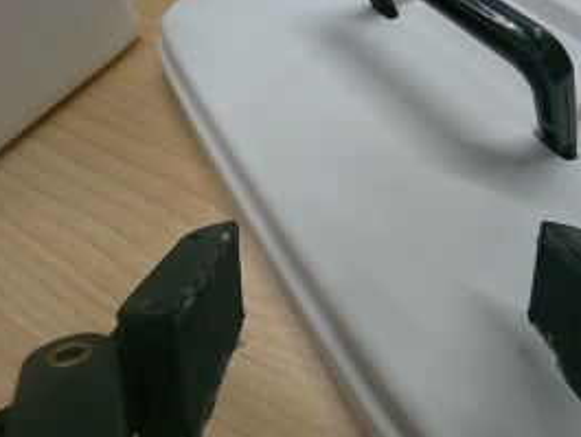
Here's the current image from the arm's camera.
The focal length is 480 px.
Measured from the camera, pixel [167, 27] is 210 mm away.
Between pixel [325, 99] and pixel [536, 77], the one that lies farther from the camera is pixel [325, 99].
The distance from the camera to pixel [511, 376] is 100 mm.
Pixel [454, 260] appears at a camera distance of 119 mm.
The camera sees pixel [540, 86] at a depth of 111 mm.
